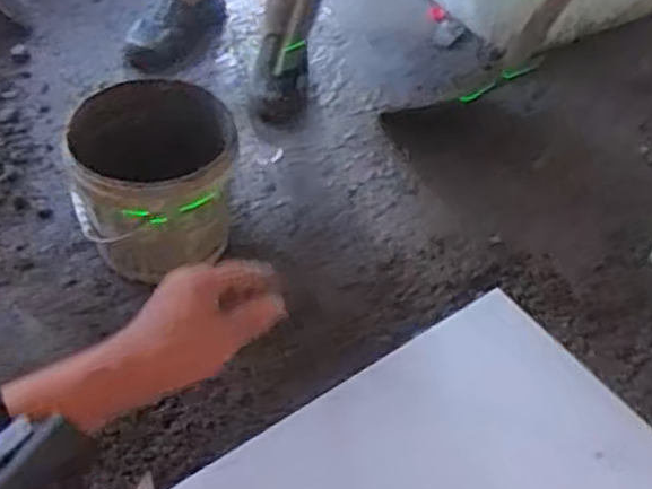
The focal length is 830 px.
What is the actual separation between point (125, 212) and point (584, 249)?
2.225 ft

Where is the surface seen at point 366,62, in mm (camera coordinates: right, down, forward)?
(74, -329, 1493)

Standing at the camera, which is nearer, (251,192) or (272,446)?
(272,446)

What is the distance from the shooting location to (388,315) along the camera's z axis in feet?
3.671

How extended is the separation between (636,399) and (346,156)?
0.578 metres

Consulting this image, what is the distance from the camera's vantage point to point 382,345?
1.071 metres

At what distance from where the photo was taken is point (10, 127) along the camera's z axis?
4.240ft

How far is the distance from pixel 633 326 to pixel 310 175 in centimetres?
53.3

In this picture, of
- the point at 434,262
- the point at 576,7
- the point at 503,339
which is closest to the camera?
the point at 503,339

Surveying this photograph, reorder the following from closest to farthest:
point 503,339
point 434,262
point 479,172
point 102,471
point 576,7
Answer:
1. point 102,471
2. point 503,339
3. point 434,262
4. point 479,172
5. point 576,7

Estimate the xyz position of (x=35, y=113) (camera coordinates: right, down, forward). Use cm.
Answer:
(-46.7, -21.1, 133.6)

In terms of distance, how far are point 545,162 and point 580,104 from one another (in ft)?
0.482

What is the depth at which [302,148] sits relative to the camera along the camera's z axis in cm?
133.7

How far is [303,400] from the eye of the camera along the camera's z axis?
39.65 inches

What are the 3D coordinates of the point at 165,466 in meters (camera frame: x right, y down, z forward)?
(-0.183, 0.254, 0.953)

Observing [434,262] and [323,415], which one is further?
[434,262]

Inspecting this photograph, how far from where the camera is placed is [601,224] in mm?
1280

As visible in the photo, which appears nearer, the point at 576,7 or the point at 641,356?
the point at 641,356

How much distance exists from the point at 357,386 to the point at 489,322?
206mm

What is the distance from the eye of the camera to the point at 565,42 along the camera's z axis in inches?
61.86

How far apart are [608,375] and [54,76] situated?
0.986 metres

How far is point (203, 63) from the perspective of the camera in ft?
4.773

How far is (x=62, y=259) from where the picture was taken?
1159mm
